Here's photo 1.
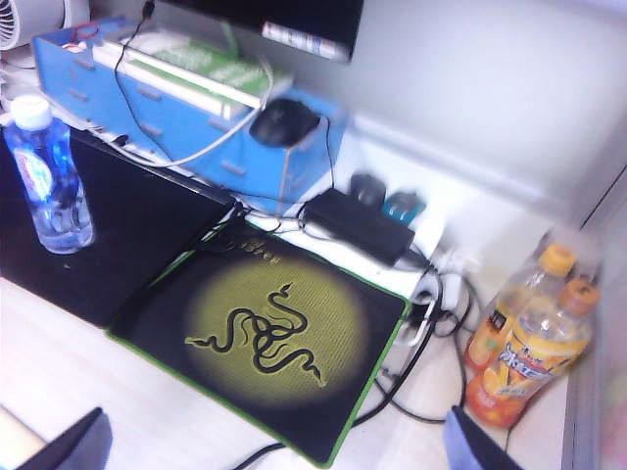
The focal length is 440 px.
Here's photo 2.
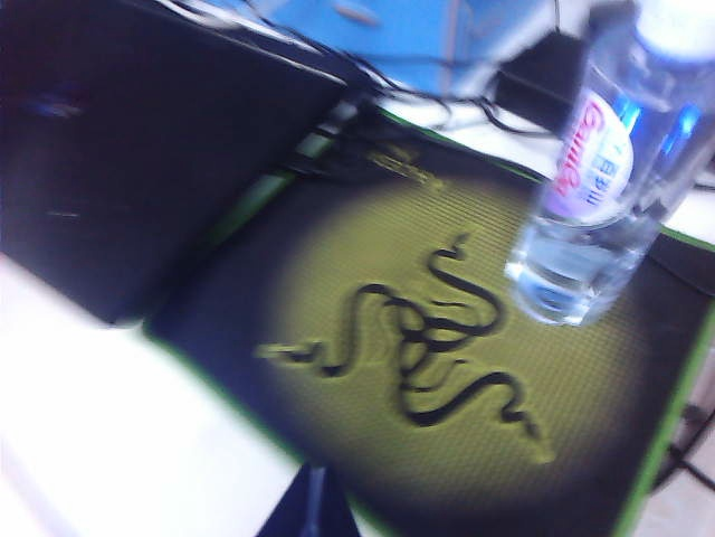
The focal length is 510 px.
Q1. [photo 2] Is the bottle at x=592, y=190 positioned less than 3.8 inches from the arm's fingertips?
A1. no

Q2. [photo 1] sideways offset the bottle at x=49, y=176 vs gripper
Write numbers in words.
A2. left: eleven inches

